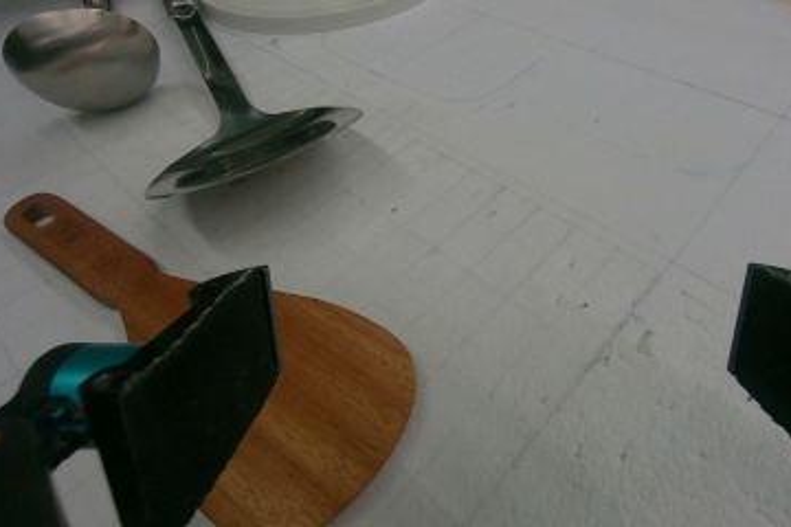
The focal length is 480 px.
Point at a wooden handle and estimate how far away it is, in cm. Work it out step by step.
Location: (102, 262)
Endpoints: (63, 271), (99, 224)
Apparent span = sqrt((99 - 63)^2 + (271 - 224)^2) = 59 px
Real span: about 2.5 cm
Depth = focal length * real span / apparent span = 480 * 2.5 / 59 = 20.3 cm
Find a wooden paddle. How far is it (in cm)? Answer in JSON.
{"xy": [328, 427], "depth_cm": 14.6}
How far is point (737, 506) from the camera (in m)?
0.134
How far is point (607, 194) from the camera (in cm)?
21.5
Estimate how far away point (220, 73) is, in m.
0.296
